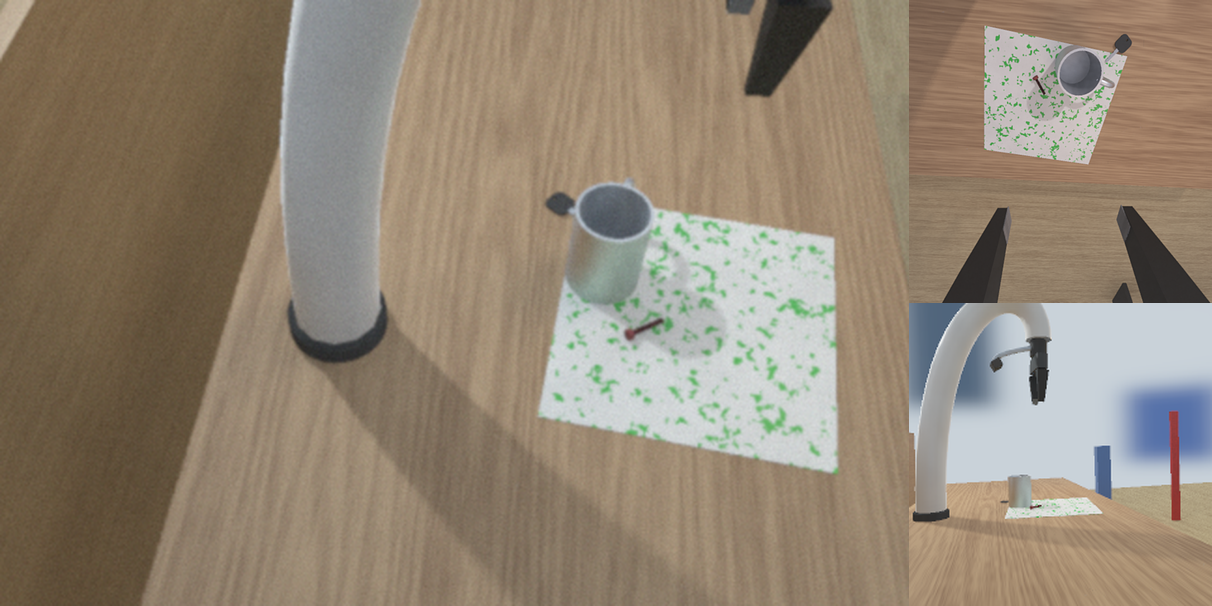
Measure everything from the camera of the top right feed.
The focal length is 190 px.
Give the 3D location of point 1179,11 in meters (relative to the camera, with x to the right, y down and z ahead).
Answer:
(0.200, -0.238, 0.337)

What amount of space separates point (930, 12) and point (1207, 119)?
58.7cm

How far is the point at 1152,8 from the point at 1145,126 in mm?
220

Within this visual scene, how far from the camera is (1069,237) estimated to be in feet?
5.38

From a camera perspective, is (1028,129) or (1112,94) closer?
(1112,94)

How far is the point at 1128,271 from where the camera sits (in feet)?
6.60

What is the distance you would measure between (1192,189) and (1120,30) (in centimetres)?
145.0

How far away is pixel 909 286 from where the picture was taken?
1.95 metres

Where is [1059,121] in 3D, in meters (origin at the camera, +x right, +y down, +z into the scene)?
(-0.002, -0.067, 0.424)

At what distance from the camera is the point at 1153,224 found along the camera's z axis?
1.61 meters

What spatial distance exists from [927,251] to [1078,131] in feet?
6.45

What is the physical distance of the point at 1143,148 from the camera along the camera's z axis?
481 millimetres

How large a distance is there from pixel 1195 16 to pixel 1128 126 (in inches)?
8.52

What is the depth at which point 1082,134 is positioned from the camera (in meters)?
0.45

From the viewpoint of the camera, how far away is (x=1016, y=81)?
372mm

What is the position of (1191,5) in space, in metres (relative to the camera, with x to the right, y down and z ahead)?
(0.219, -0.245, 0.334)

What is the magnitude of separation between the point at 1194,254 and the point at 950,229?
7.386ft

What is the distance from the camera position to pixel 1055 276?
1986mm

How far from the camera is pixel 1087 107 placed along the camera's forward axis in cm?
41.1
